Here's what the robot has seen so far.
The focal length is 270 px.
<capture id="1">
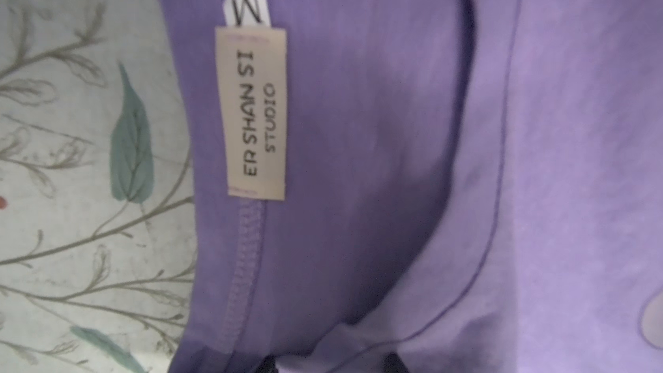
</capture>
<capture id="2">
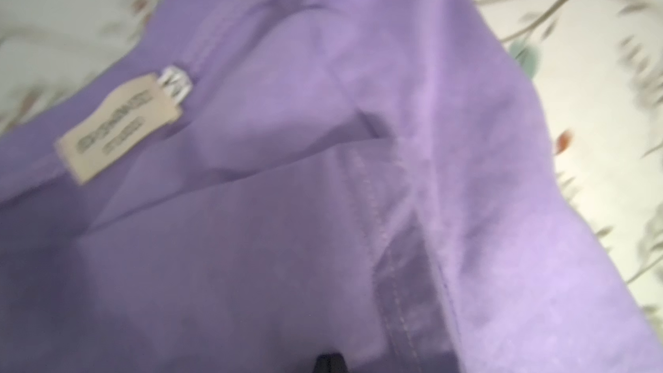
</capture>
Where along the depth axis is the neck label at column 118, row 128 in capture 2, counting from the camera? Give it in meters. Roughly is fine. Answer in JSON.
{"value_m": 0.09}
